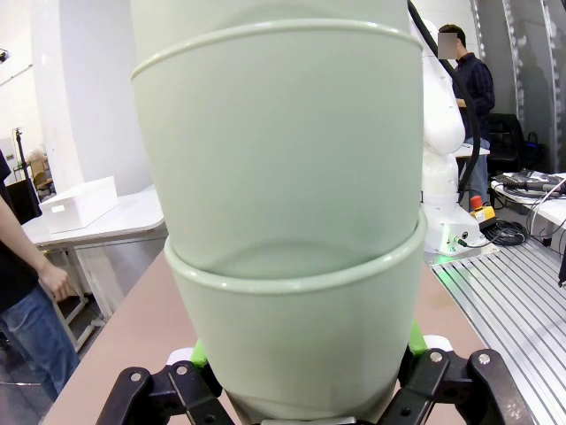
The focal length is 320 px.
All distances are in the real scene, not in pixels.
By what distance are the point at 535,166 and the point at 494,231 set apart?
8.283ft

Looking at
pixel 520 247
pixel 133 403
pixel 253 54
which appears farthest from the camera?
pixel 520 247

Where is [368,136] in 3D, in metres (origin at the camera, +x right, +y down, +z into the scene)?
(0.017, -0.016, 0.061)

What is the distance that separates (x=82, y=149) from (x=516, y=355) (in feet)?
7.632

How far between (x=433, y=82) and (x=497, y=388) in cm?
77.1

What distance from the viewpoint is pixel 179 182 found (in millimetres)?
67

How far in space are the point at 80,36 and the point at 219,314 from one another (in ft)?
8.027

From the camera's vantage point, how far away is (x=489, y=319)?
56.3cm

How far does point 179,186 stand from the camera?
0.068m

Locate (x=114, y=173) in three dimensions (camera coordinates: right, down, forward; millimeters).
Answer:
(-1276, -331, 2154)

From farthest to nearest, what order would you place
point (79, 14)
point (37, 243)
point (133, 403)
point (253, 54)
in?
1. point (79, 14)
2. point (37, 243)
3. point (133, 403)
4. point (253, 54)

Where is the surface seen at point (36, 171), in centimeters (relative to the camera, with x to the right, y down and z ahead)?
(-259.7, -49.1, 261.5)

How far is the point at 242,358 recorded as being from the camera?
0.080 metres

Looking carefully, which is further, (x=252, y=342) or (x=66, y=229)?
(x=66, y=229)

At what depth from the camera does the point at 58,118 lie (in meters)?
1.630

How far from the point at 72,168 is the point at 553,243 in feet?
8.127

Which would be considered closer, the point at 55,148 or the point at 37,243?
the point at 37,243

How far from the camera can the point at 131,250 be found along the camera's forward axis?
199.5 cm

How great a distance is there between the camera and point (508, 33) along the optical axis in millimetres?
2482

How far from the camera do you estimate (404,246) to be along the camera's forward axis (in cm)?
7.5

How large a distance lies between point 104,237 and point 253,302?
1.251m

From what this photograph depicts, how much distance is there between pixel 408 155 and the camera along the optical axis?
69 millimetres
